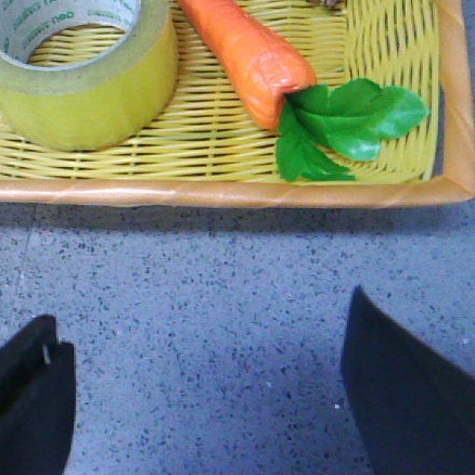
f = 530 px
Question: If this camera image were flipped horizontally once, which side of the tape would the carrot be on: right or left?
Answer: Left

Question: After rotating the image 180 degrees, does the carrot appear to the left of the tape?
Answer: Yes

